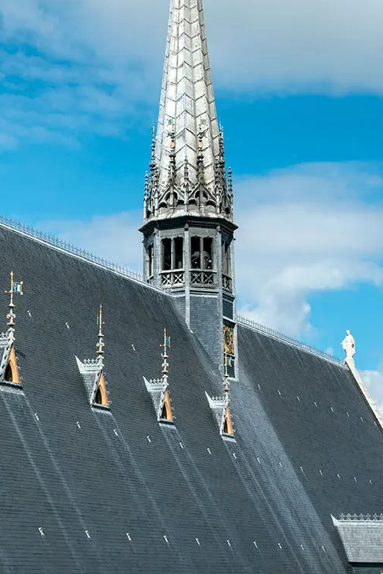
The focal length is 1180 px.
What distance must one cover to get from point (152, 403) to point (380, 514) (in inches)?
613

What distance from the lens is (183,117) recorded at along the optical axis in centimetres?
4555

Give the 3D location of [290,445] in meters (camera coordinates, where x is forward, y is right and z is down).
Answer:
(43.67, 3.63, 5.83)

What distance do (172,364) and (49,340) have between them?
24.5 feet

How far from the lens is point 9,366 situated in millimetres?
28743

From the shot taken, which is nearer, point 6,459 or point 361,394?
point 6,459

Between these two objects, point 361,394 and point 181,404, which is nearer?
point 181,404

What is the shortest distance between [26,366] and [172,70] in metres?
19.7

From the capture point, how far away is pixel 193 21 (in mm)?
46616

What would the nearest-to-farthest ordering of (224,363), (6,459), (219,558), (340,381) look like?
(6,459), (219,558), (224,363), (340,381)

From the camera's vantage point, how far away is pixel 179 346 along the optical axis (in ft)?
132

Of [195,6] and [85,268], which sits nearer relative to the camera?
[85,268]

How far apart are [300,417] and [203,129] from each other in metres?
11.7

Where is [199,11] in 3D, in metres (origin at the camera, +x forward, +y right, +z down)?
(46.86, 0.27, -10.52)

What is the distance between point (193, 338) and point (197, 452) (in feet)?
22.7

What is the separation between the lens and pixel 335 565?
39.8 m

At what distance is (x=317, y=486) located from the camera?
43.2m

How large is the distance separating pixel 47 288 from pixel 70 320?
113cm

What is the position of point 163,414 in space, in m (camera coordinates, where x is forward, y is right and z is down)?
(35.30, -0.82, 3.79)

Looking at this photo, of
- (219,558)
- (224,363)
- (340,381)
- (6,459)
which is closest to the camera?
(6,459)

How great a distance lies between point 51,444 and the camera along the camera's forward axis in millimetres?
28813

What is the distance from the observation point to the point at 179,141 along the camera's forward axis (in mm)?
45268

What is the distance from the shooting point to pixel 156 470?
3284 cm
